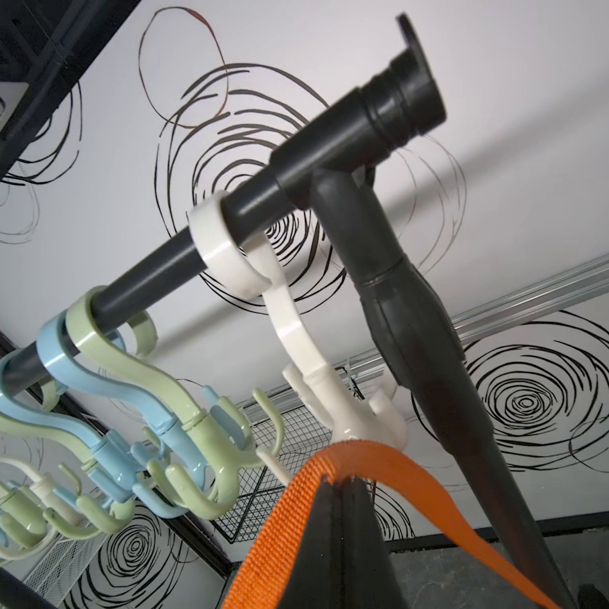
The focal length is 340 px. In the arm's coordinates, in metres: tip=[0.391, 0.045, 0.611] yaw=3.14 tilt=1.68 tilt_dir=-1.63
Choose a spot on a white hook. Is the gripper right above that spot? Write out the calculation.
White hook: at (338, 401)
Going straight down, the gripper lands at: (343, 497)
Gap right in the picture ≈ -0.009 m
Gap up in the picture ≈ 0.061 m
Picture right, in the arm's axes = (cos(yaw), sin(yaw)) = (cos(3.14), sin(3.14)) = (-1.000, 0.002)
Picture up, in the arm's axes = (-sin(yaw), cos(yaw)) = (-0.002, -1.000)
Move = gap right × picture right + gap up × picture up = -0.009 × (-1.000, 0.002) + 0.061 × (-0.002, -1.000) = (0.009, -0.061) m
Target = tip + move = (0.391, 0.045) + (0.009, -0.061) = (0.400, -0.016) m
Distance to move = √(0.009² + (-0.061)²) = 0.062 m
Lined up (within 0.02 m)? 0.062 ≥ 0.02, so no
